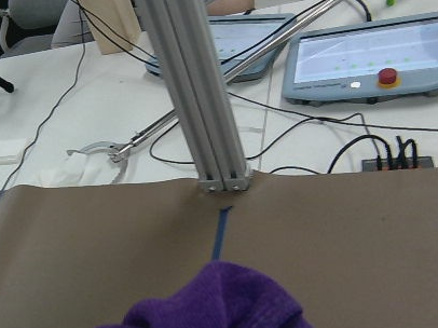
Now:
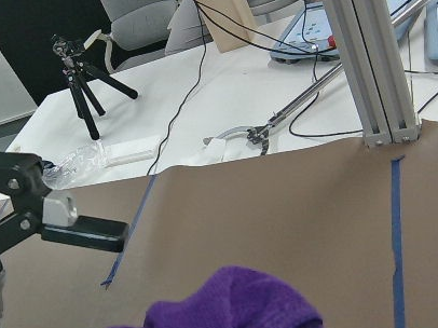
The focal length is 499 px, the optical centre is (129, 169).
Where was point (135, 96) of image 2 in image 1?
[11, 90]
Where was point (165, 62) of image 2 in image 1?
[47, 55]
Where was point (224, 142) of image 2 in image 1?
[85, 158]
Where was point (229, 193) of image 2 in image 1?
[68, 224]
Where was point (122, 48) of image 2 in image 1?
[19, 25]
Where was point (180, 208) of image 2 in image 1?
[19, 235]
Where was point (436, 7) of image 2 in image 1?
[298, 42]
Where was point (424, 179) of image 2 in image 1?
[244, 234]
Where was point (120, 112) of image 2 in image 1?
out of view
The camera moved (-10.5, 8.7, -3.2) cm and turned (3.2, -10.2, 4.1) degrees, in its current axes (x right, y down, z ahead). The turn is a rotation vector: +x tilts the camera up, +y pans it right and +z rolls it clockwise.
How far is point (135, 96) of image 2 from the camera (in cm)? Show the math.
Match in image 1: (11, 90)
Lens distortion: small
Corrected for the turn = (11, 90) rotated by (-3.2, 10.2, -4.1) degrees = (98, 125)
Parallax in x = 98 - 135 = -37 px
Pixels from centre = 98 - 129 = -31 px
Depth = (focal length * move right - pixels from centre * move ahead) / parallax = (499 * (-10.5) - (-31) * (-3.2)) / (-37) = (-5239.5 - 99.2) / (-37) = -5338.7 / (-37) = 144.3 cm
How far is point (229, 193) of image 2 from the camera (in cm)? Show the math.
Match in image 1: (68, 224)
Lens distortion: small
Corrected for the turn = (68, 224) rotated by (-3.2, 10.2, -4.1) degrees = (162, 253)
Parallax in x = 162 - 229 = -67 px
Pixels from centre = 162 - 129 = 33 px
Depth = (focal length * move right - pixels from centre * move ahead) / parallax = (499 * (-10.5) - 33 * (-3.2)) / (-67) = (-5239.5 - (-105.6)) / (-67) = -5133.9 / (-67) = 76.6 cm
